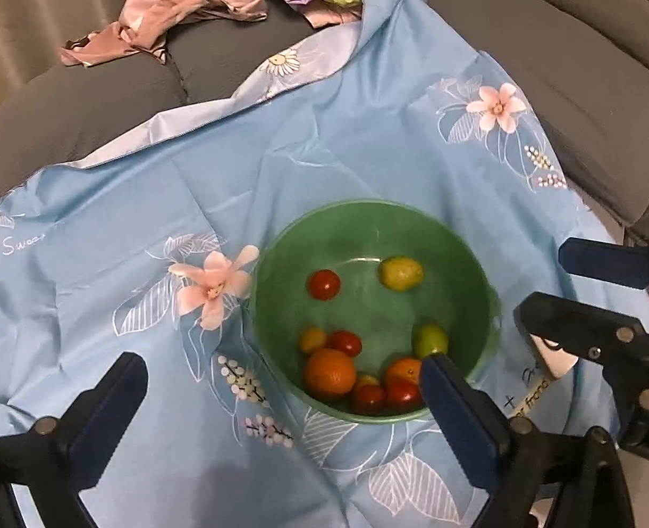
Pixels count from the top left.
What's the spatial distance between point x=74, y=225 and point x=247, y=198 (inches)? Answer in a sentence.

A straight line from point x=74, y=225 to point x=247, y=198 would be 11.5 inches long.

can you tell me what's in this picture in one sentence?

a green bowl holding small red, orange and yellow-green fruits sits on a light blue floral cloth, with black robot gripper fingers around it and a dark grey sofa-like surface behind.

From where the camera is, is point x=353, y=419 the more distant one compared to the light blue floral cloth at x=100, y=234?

No

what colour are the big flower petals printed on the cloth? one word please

pink

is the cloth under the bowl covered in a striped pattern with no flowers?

no, the cloth has a floral pattern on it.

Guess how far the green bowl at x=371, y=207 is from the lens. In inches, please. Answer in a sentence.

Looking through the camera, the green bowl at x=371, y=207 is about 12.4 inches away.

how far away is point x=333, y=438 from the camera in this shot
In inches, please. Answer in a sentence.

Point x=333, y=438 has a depth from the camera of 10.3 inches.

